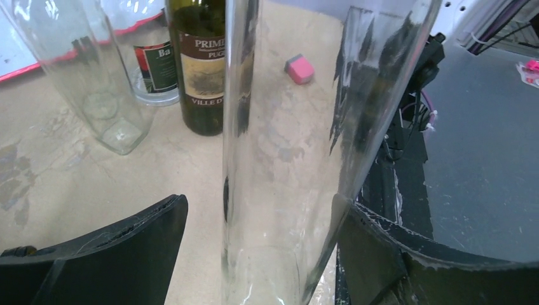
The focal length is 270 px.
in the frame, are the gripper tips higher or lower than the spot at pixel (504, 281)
The gripper tips are higher in the frame.
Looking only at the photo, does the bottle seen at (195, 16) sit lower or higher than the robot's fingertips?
In the photo, the bottle seen at (195, 16) appears higher than the robot's fingertips.
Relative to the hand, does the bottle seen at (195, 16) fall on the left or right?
Should be left.
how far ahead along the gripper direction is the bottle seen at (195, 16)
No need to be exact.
0.18 m in the pointing direction.
